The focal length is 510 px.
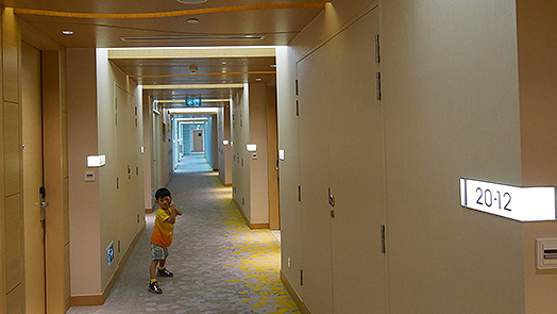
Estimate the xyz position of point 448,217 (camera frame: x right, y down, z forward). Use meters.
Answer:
(0.69, 0.25, 2.21)

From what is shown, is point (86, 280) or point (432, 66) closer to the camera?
point (432, 66)

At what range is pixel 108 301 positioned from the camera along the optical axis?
226 inches

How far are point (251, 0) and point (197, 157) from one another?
141ft

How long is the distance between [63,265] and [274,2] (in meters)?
3.46

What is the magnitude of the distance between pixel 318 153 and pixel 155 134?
37.2 feet

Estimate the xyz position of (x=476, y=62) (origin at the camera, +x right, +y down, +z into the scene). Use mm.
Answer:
(711, -345, 1933)

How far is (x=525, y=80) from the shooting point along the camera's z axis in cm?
168

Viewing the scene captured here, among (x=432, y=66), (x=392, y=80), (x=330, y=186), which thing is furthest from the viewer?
(x=330, y=186)

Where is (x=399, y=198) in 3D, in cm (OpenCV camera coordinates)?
(62, 21, 274)

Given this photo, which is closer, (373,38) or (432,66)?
(432,66)

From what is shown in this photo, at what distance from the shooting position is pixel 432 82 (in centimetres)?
231

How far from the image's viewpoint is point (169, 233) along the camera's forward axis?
6.30m

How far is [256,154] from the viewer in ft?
32.1

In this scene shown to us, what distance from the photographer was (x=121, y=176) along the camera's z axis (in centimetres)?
726

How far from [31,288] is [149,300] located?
1456mm

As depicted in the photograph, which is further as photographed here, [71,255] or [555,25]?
[71,255]

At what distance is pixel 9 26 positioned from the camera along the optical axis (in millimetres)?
3694

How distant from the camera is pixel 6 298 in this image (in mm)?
3651

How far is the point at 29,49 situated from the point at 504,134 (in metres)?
4.37

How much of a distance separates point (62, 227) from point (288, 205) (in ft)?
8.13

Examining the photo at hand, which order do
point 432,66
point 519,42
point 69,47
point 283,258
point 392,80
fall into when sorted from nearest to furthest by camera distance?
point 519,42
point 432,66
point 392,80
point 69,47
point 283,258

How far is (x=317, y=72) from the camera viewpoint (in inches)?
172
